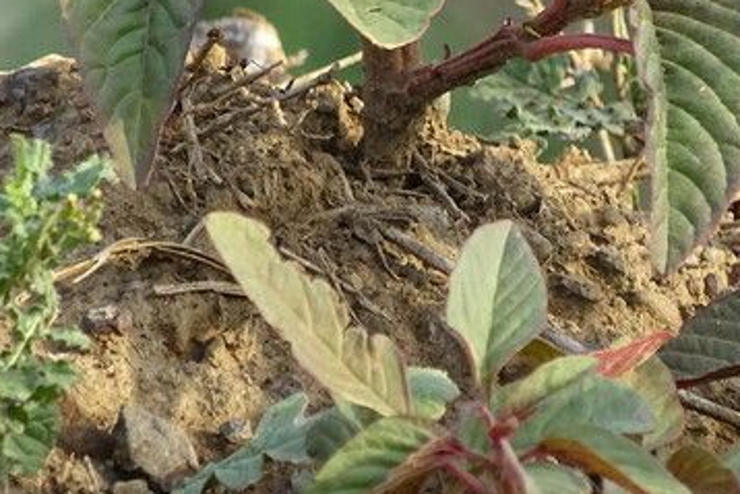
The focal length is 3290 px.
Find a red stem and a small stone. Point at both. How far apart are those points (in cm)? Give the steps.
Red stem: at (575, 44), depth: about 73.8 cm
Small stone: at (153, 445), depth: about 69.7 cm
Difference across the image: about 12.5 cm
Depth difference = 73.8 - 69.7 = 4.1 cm
Straight-line distance = sqrt(difference across the image^2 + depth difference^2) = sqrt(12.5^2 + 4.1^2) = 13.2 cm
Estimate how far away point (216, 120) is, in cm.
80.2
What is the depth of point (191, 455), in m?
0.699
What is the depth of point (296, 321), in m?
0.636
